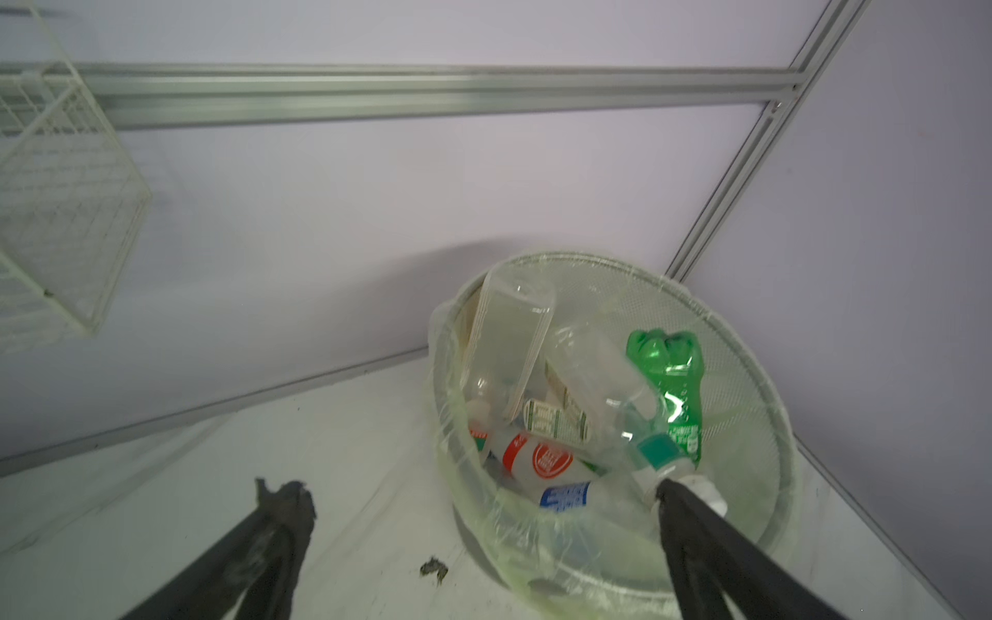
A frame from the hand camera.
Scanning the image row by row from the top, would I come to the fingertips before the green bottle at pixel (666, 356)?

no

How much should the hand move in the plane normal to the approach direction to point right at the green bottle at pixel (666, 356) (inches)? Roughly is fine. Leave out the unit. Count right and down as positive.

[6, 3]

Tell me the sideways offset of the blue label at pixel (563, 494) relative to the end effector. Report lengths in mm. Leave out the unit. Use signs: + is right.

64

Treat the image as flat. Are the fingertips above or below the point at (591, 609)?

above

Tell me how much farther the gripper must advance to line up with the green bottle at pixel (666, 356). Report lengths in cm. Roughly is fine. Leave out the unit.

18

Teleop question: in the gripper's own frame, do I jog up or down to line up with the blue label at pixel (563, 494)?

down

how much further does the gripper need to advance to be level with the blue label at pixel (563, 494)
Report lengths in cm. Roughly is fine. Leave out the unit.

14

